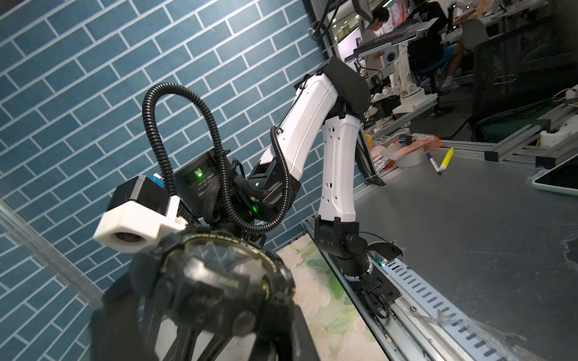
The camera depth at the surface at [377, 238] is 51.0 cm.
The range from the camera to the surface at [371, 271] is 43.3 cm.
Measured from the camera, the surface at [61, 69] is 48.7 cm away.
Looking through the camera, the surface at [499, 247] is about 36.2 cm away.
In terms of distance to the camera, between the surface at [400, 248] and the surface at [295, 348] the larger belongs to the surface at [400, 248].
From where the picture was taken, the surface at [120, 212] is about 13.4 cm away.
